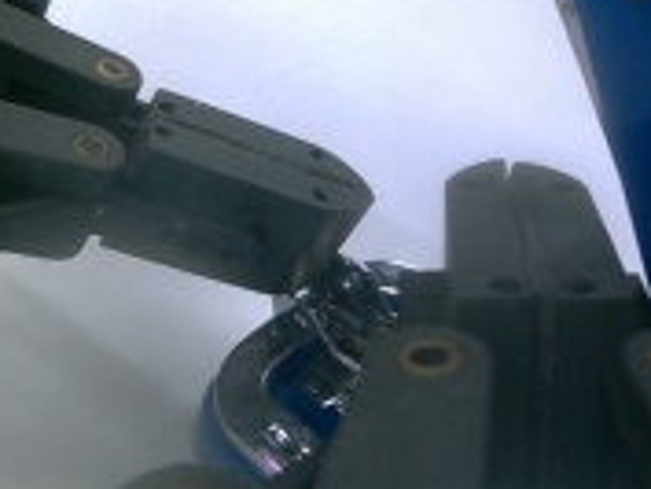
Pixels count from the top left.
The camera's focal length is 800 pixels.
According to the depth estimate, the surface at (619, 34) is 72 mm from the camera.
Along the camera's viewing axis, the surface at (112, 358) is 177 mm out.
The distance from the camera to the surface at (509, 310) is 75 mm.
